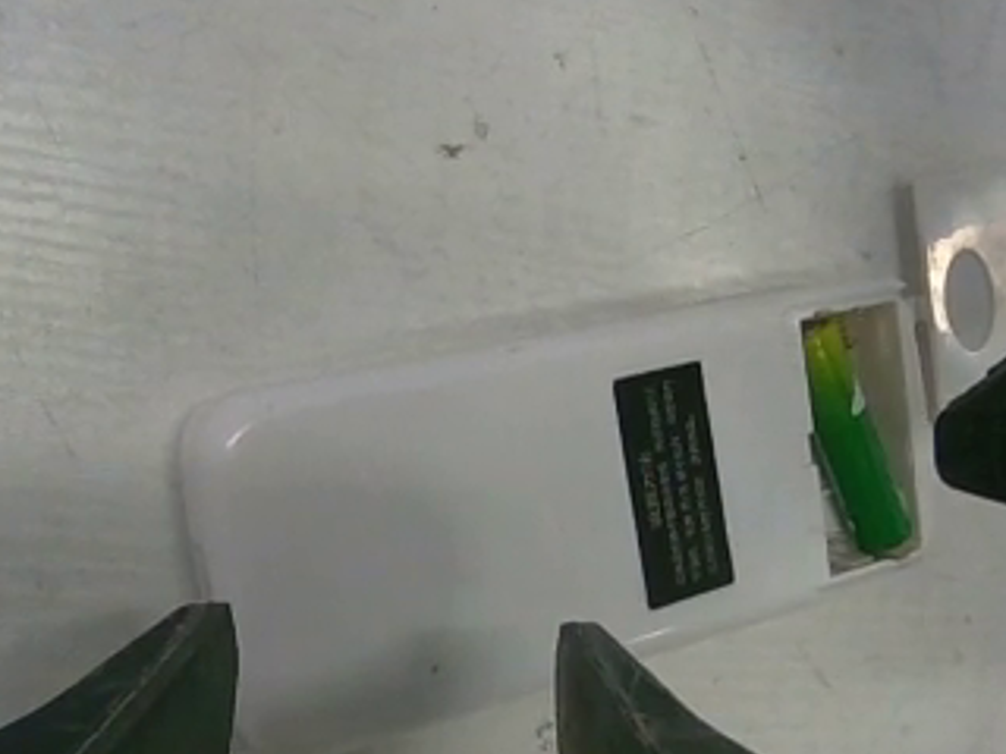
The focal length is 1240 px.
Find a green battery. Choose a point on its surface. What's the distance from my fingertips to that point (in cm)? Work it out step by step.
Where the fingertips would meet: pixel (389, 643), depth ≈ 14.9 cm
Green battery: pixel (847, 431), depth ≈ 21.3 cm
Forward = object depth - fingertip depth = 21.3 - 14.9 = 6.4 cm
Right of the fingertips ≈ 7.7 cm
Down from the fingertips ≈ -2.9 cm
Straight-line distance = √(forward² + right² + down²) = √(6.4² + 7.7² + (-2.9)²) = 10.4 cm
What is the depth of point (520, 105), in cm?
19.9
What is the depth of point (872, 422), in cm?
21.8
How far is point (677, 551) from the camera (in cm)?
19.6
